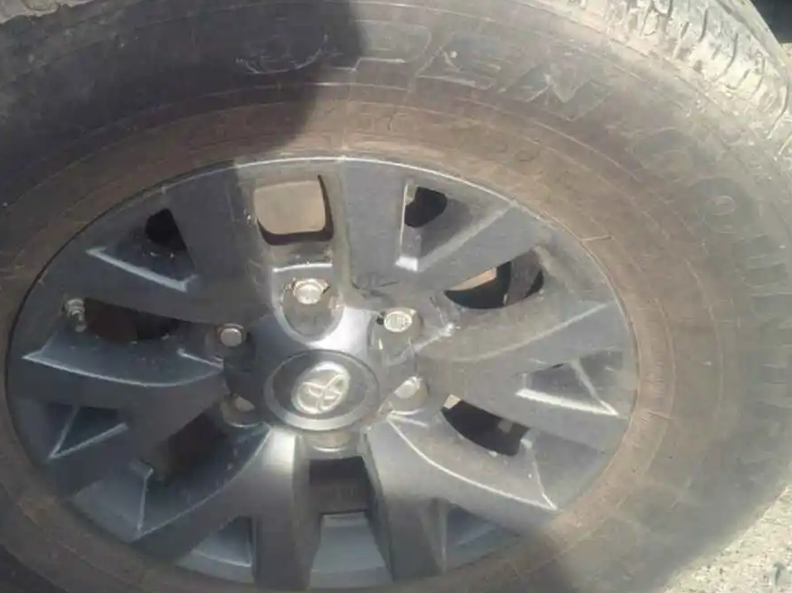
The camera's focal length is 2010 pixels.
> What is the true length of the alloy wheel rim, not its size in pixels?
My estimate is 45 cm.
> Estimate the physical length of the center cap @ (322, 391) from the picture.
Roughly 8 cm.
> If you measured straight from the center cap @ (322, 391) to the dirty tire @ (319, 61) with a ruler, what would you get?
About 29 cm apart.
